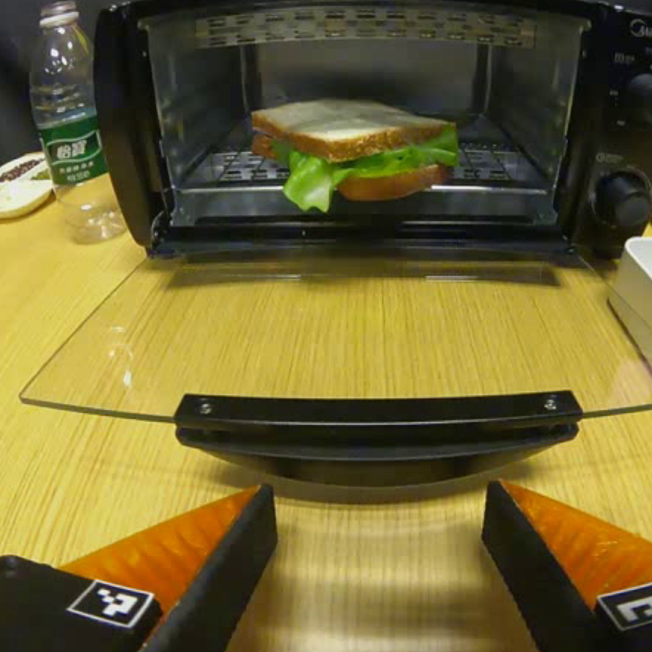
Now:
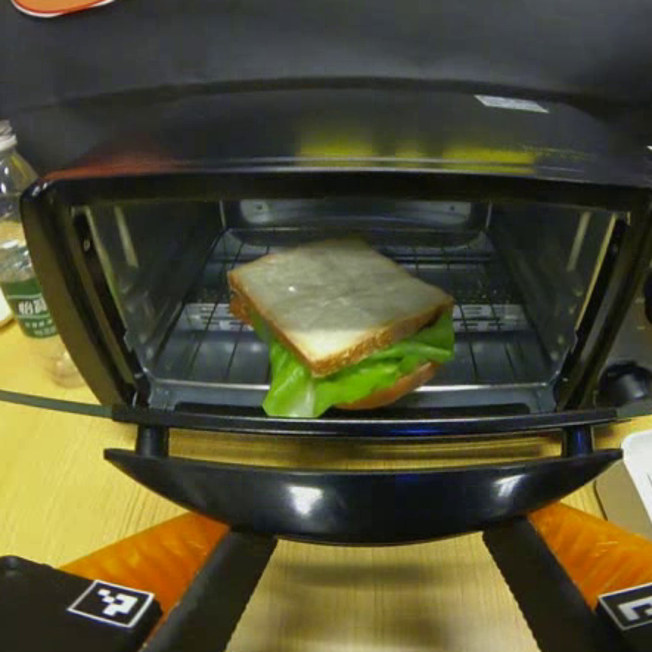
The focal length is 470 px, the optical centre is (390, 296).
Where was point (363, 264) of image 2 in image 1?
[373, 108]
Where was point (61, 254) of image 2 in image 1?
[122, 55]
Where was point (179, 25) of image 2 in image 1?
out of view
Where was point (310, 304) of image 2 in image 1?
[326, 122]
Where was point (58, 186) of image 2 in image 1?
[131, 5]
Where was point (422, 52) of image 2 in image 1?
out of view
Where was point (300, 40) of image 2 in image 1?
out of view
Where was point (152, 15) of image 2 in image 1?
out of view
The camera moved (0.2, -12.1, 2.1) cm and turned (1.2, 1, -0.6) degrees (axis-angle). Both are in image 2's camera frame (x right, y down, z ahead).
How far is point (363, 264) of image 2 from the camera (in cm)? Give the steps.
Match in image 1: (373, 108)
Lens distortion: too large to triangulate
Depth by eye ≈ 28.8 cm
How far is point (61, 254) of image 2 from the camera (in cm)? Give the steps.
Match in image 1: (122, 55)
Lens distortion: too large to triangulate
Depth by eye ≈ 17.4 cm
